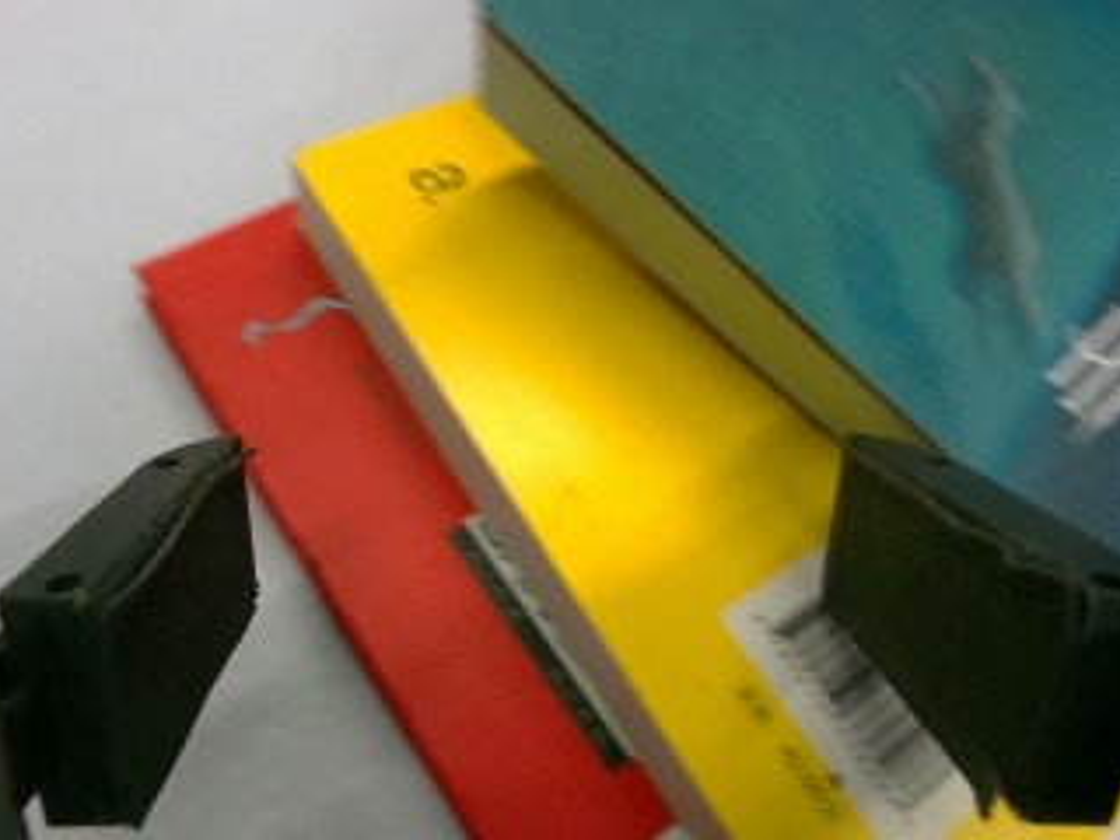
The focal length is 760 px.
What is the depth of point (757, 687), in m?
0.097
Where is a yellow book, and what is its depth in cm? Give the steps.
Location: (642, 463)
Endpoints: (540, 593), (807, 420)
Size in pixels = √((807 − 540)² + (593 − 420)²) = 318 px
Physical size ≈ 4.8 cm
Distance = focal length × physical size / size in pixels = 760 × 4.8 / 318 = 11.5 cm
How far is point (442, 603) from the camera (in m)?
0.114
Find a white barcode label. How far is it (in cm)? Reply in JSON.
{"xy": [894, 771], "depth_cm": 9.4}
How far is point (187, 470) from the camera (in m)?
0.079
